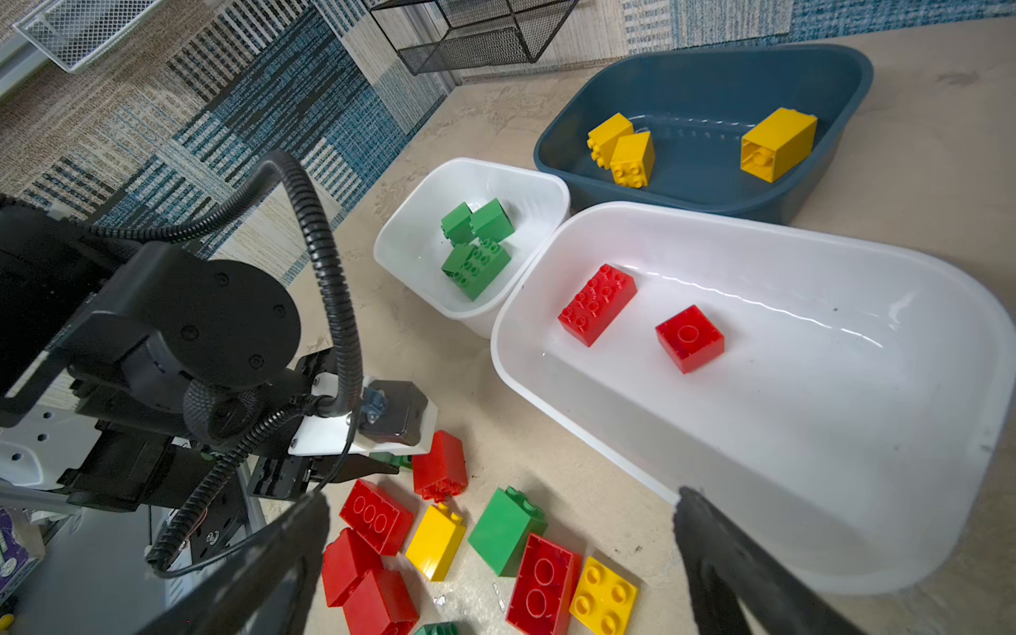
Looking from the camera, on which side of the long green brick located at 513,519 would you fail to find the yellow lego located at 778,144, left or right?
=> left
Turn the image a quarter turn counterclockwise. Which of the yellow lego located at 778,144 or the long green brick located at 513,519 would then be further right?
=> the long green brick
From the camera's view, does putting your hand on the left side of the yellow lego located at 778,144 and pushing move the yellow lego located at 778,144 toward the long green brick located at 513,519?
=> no
